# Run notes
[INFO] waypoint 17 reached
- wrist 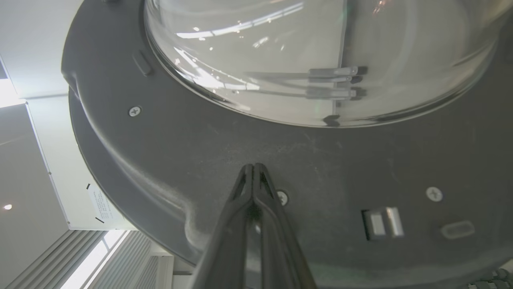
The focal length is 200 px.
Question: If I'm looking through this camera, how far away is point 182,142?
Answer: 12.1 cm.

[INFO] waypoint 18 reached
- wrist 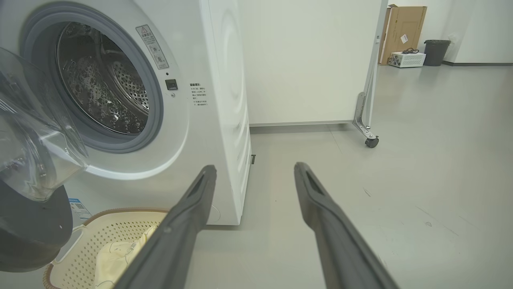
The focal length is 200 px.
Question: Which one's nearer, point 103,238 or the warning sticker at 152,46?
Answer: The warning sticker at 152,46.

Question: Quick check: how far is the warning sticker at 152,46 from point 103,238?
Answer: 54.2 cm.

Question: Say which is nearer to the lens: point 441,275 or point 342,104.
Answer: Point 441,275.

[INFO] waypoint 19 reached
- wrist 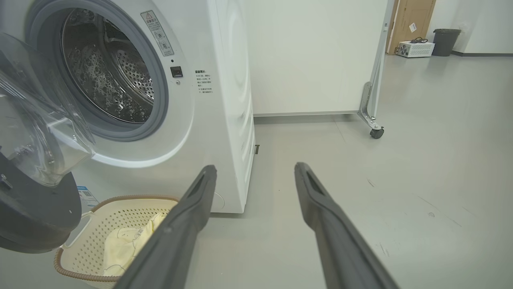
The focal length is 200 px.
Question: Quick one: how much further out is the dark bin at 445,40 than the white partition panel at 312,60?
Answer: 133.9 cm.

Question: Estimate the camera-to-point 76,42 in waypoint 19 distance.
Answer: 53.0 cm.

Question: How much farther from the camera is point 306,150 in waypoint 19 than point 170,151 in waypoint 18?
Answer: 42.9 cm.

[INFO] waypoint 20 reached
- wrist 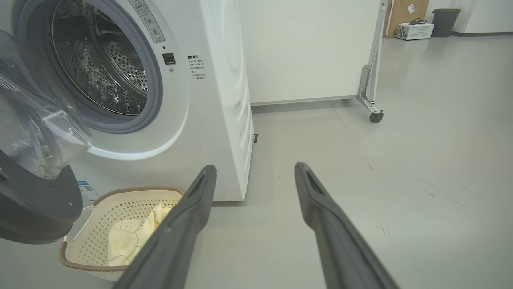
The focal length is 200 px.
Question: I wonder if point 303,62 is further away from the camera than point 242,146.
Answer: Yes.

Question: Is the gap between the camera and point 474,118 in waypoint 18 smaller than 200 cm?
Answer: Yes.

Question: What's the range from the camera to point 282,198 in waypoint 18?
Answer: 73.5 cm.

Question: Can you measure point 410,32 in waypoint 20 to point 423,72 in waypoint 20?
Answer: 125.7 cm.

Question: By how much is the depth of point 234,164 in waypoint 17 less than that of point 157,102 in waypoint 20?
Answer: 34.1 cm.

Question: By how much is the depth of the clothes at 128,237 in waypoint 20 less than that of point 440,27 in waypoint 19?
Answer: 193.4 cm.

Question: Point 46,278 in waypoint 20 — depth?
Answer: 52.0 cm.

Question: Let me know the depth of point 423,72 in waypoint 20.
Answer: 140.6 cm.

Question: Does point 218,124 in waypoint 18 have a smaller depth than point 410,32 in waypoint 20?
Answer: Yes.

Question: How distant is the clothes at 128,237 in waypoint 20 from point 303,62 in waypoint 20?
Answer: 97.6 cm.

